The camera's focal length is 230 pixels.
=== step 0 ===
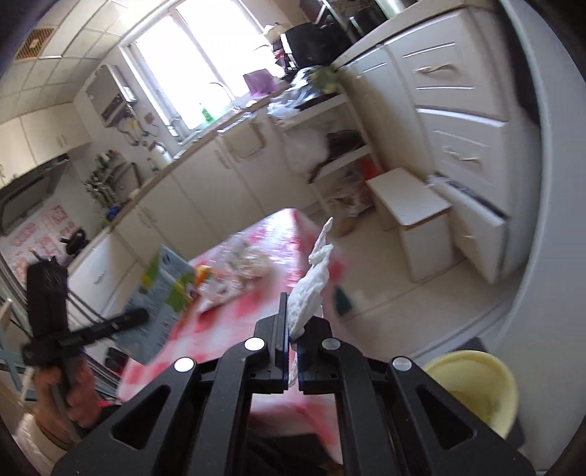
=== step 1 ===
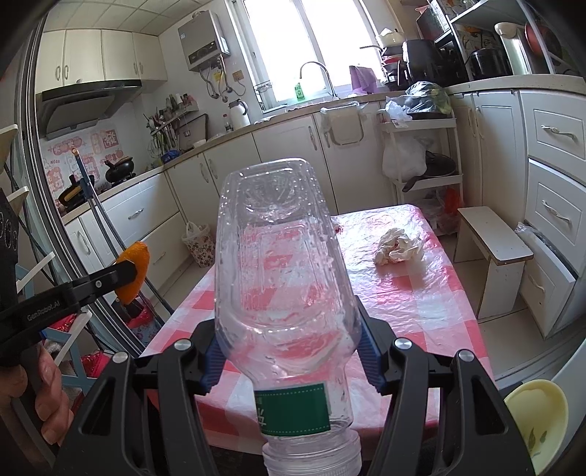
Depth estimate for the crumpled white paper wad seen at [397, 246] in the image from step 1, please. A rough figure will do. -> 34 cm
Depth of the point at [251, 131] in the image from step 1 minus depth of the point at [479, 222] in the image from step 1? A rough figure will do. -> 57 cm
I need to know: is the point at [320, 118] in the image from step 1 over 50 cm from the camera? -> yes
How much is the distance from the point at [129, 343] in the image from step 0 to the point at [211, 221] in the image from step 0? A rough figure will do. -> 132 cm
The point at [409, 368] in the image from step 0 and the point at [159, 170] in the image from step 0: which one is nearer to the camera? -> the point at [409, 368] in the image from step 0
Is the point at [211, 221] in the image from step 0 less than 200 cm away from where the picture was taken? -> yes
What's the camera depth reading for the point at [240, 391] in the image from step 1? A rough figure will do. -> 22 cm
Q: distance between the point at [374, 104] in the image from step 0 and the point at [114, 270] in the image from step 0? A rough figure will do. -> 188 cm
